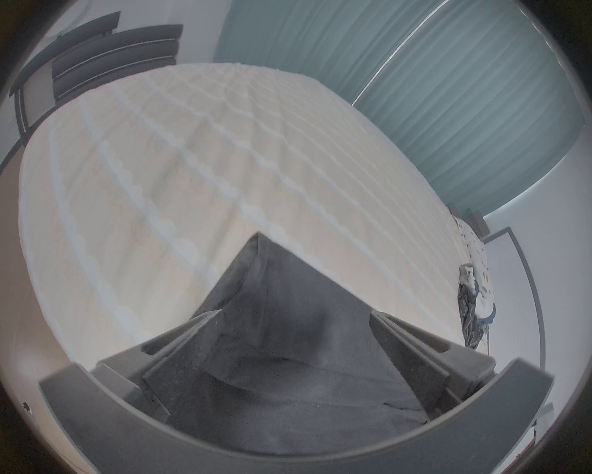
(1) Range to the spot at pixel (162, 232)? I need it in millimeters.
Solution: Around 115 mm.
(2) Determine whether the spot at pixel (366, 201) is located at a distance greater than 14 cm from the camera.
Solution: Yes
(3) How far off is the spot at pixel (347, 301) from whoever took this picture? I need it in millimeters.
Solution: Maybe 174 mm.
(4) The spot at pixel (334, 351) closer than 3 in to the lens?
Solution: No
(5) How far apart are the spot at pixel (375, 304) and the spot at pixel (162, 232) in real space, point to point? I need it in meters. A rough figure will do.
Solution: 0.26 m
